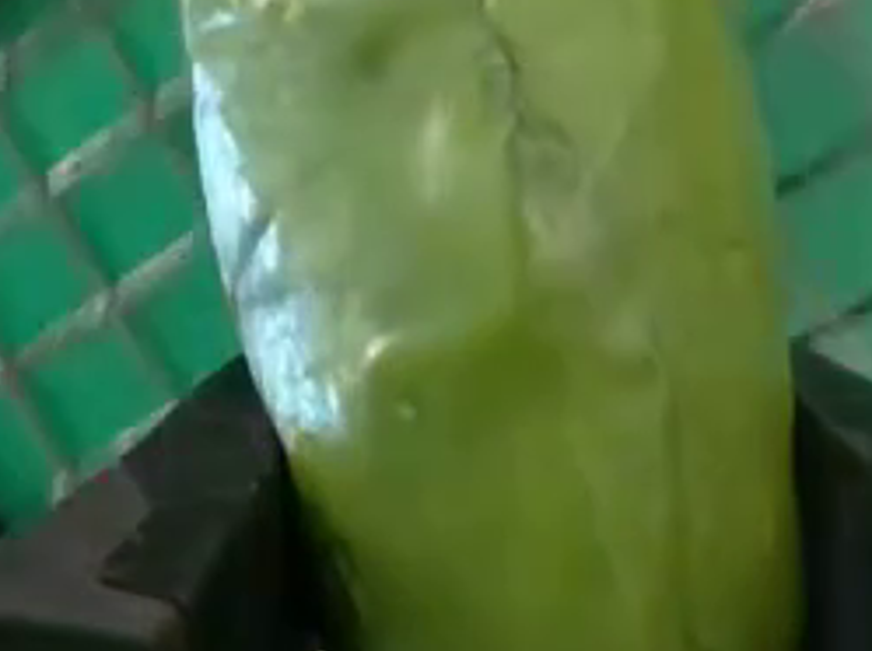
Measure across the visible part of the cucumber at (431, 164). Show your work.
True size ≈ 4.1 cm
Edge pixels: (205, 187), (756, 132)
Size in the image = √((756 − 205)² + (187 − 132)²) = 554 px
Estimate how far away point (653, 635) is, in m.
0.07
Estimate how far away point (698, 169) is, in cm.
8.0
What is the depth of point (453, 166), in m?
0.08
